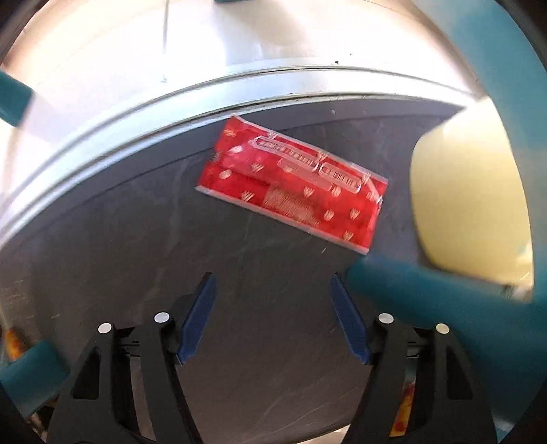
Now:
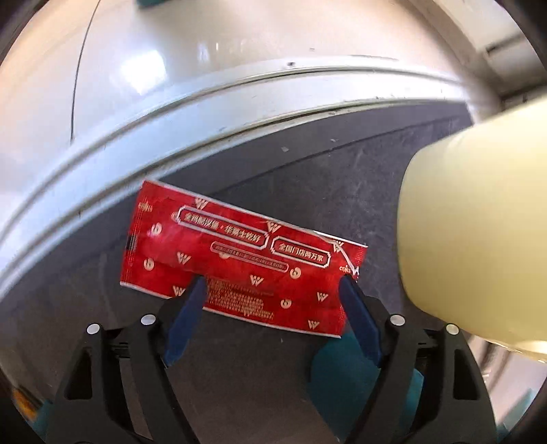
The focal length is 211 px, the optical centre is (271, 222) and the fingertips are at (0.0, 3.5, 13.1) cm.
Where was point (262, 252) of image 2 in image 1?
[313, 173]
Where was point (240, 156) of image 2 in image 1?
[303, 111]
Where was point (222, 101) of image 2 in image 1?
[289, 75]
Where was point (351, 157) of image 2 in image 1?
[376, 126]
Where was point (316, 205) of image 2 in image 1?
[352, 149]
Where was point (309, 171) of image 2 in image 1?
[348, 128]
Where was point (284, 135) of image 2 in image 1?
[333, 104]
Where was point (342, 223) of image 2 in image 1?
[370, 165]
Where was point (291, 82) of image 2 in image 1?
[337, 73]
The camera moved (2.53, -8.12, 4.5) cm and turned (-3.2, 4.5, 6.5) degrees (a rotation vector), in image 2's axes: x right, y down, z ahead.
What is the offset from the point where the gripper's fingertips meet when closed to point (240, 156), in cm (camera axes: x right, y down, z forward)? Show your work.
Same point in image 1: (303, 111)
Lens distortion: too large to triangulate
Estimated depth ~ 14.5 cm
Right of the camera ~ -2.2 cm
Down from the camera ~ -4.7 cm
Offset = (right, down, depth) - fingertips = (-2.2, -4.7, 14.5) - (0.0, 3.5, 13.1) = (-2.2, -8.2, 1.4) cm
If I closed now, would that point be between the fingertips? no
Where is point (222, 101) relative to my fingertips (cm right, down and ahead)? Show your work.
Same point in image 1: (289, 75)
Lens distortion: too large to triangulate
Estimated depth ~ 14.1 cm
Right of the camera ~ -3.8 cm
Down from the camera ~ -9.4 cm
Offset = (right, down, depth) - fingertips = (-3.8, -9.4, 14.1) - (0.0, 3.5, 13.1) = (-3.8, -12.9, 1.0) cm
If I closed now, would that point be between the fingertips? no
